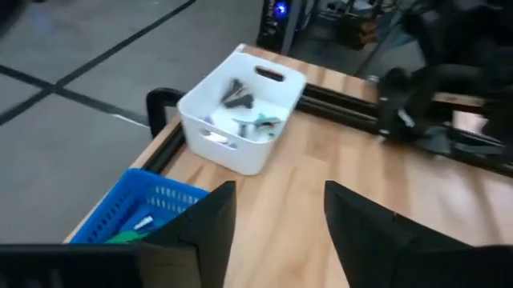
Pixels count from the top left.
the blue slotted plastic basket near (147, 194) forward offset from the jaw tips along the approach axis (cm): 17.9
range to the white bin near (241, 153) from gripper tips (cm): 24.1
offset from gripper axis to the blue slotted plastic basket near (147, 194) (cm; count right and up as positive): (-14.6, -10.7)
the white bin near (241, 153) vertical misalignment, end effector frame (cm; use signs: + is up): -7.2
